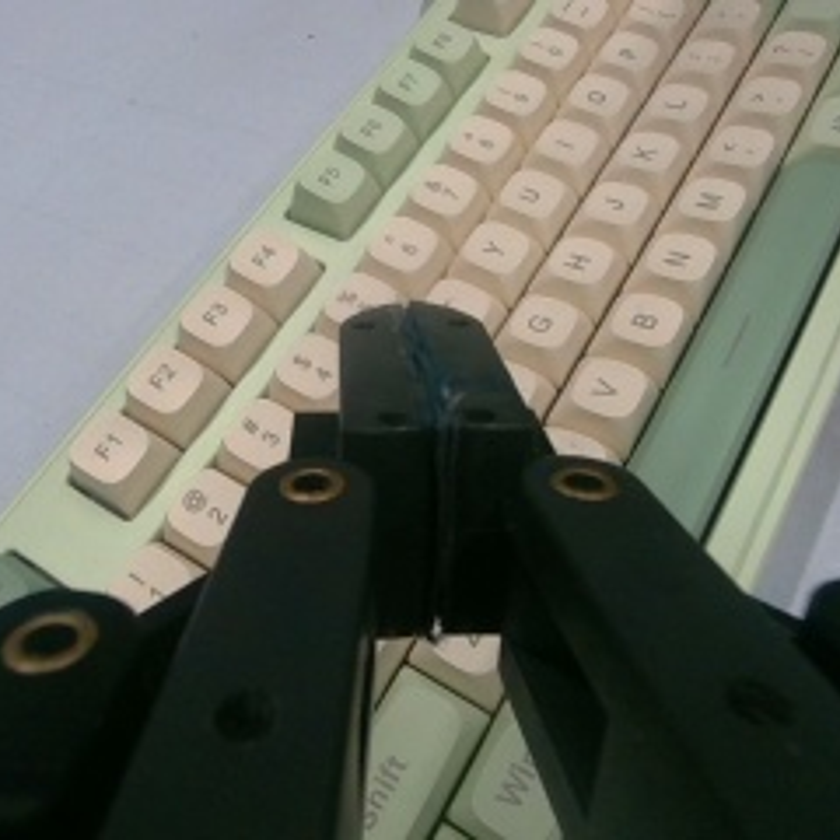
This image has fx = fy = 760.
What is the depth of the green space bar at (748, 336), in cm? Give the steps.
Actual size ≈ 1.7 cm
Edges: (706, 317), (785, 354)
Apparent size = sqrt((785 - 706)^2 + (354 - 317)^2) = 87 px
Depth = focal length * actual size / apparent size = 760 * 1.7 / 87 = 14.9 cm
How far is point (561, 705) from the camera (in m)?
0.069
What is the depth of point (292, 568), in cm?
6.1
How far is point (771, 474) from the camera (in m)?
0.147
